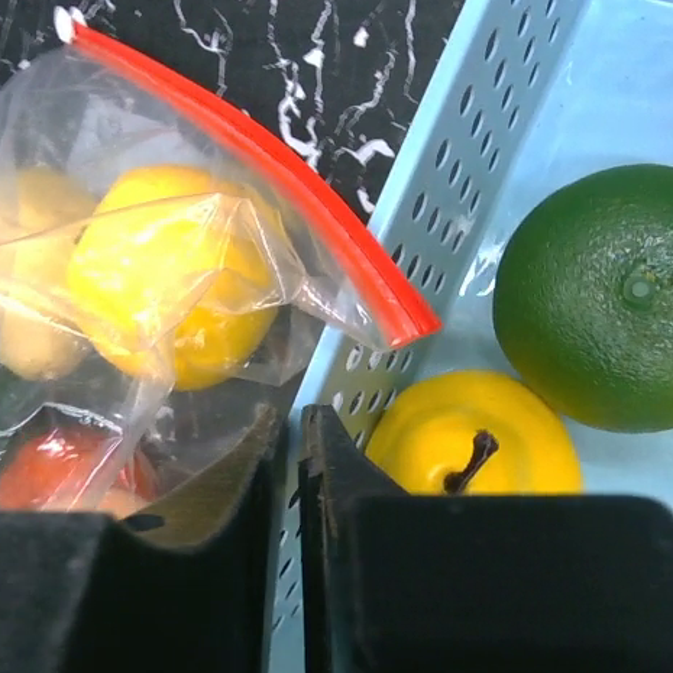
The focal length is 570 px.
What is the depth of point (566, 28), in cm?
19.5
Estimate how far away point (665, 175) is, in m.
0.14
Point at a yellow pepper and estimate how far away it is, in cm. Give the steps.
Position in the image: (468, 432)
Edges: (373, 434), (566, 431)
Span in the image = √((566 - 373)² + (434 - 431)²) = 193 px
Actual span ≈ 6.1 cm
Depth = focal length × actual span / span in the image = 570 × 6.1 / 193 = 18.0 cm
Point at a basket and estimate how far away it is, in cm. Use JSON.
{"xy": [552, 91], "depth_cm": 20.5}
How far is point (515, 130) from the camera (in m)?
0.20
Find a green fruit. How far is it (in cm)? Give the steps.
Position in the image: (641, 294)
Edges: (641, 165), (641, 430)
Span in the image = 430 - 165 = 265 px
Actual span ≈ 6.9 cm
Depth = focal length × actual span / span in the image = 570 × 6.9 / 265 = 14.8 cm
